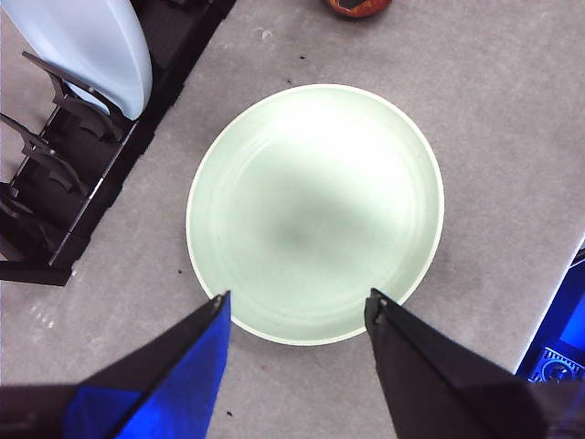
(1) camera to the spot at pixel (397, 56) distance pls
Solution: I'd say 0.35 m.
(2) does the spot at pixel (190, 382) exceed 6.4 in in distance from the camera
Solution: No.
